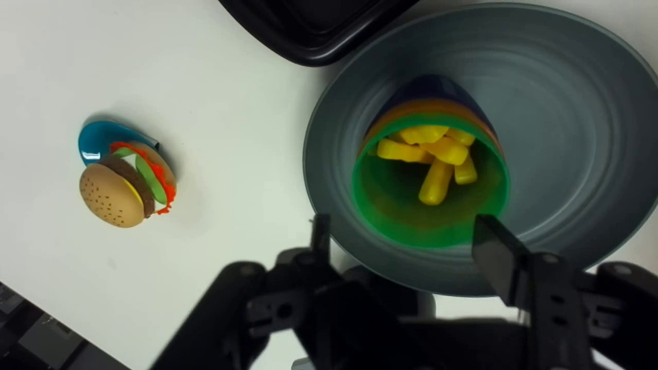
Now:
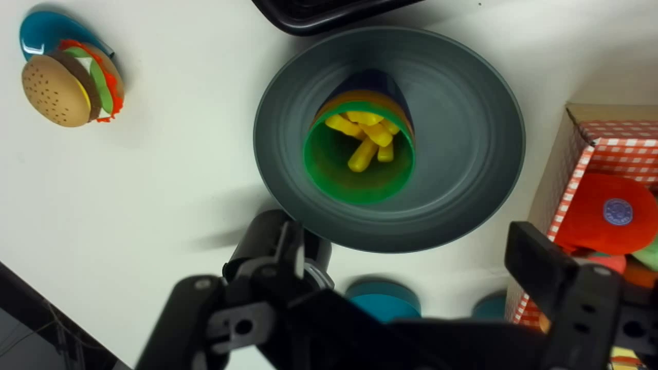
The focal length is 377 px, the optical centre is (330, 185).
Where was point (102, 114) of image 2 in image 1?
[157, 206]
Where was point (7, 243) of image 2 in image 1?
[122, 345]
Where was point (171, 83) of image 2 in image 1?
[217, 157]
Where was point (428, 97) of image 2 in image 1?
[506, 89]
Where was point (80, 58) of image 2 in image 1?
[125, 157]
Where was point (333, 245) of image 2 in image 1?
[435, 297]
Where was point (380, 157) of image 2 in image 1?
[459, 179]
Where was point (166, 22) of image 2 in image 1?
[195, 97]
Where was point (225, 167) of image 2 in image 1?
[292, 231]
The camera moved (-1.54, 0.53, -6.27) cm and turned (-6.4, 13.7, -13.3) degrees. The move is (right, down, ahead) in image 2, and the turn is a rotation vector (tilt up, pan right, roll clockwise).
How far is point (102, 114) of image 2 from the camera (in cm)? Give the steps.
In image 1: (157, 206)
Lens distortion: small
Corrected for the turn = (157, 206) rotated by (6.4, -13.7, 13.3) degrees = (36, 105)
Shift in x = 36 - 102 = -66 px
Pixels from centre = 36 - 330 = -294 px
Depth = (focal length * move right - pixels from centre * move ahead) / shift = (377 * (-1.54) - (-294) * (-6.27)) / (-66) = (-580.58 - 1843.38) / (-66) = -2423.96 / (-66) = 36.7 cm
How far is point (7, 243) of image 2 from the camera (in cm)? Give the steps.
In image 1: (122, 345)
Lens distortion: small
Corrected for the turn = (122, 345) rotated by (6.4, -13.7, 13.3) degrees = (-39, 253)
Shift in x = -39 - 7 = -46 px
Pixels from centre = -39 - 330 = -369 px
Depth = (focal length * move right - pixels from centre * move ahead) / shift = (377 * (-1.54) - (-369) * (-6.27)) / (-46) = (-580.58 - 2313.63) / (-46) = -2894.21 / (-46) = 62.9 cm
